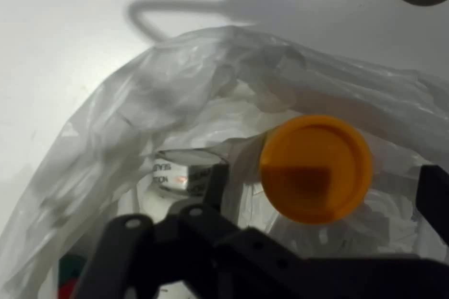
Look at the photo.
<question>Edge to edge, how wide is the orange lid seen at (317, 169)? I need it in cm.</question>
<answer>5.1 centimetres.</answer>
